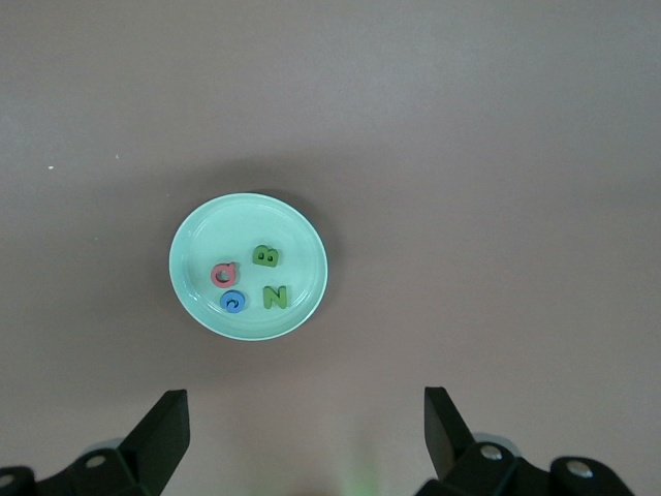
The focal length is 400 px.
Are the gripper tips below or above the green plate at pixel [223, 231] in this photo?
below

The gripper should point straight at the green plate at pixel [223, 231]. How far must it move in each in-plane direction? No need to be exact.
left 12 cm, then up 4 cm

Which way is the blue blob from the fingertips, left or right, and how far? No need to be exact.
left 12 cm

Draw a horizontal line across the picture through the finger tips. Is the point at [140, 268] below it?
no

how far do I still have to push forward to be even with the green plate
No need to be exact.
approximately 35 cm

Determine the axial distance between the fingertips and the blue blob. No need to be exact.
approximately 37 cm

